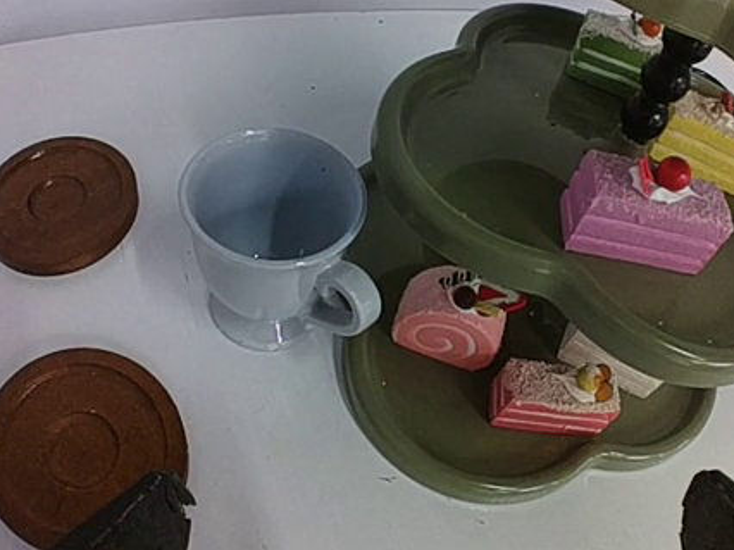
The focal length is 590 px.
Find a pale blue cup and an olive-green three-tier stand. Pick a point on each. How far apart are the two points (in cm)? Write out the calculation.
Pale blue cup: at (269, 230), depth ~ 31.3 cm
Olive-green three-tier stand: at (472, 161), depth ~ 25.4 cm
Offset in the image plane ~ 11.2 cm
Depth offset = 31.3 - 25.4 = 5.9 cm
Distance = sqrt(offset in the image plane**2 + depth offset**2) = sqrt(11.2**2 + 5.9**2) = 12.7 cm
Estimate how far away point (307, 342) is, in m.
0.32
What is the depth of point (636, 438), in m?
0.32
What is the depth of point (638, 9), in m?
0.14
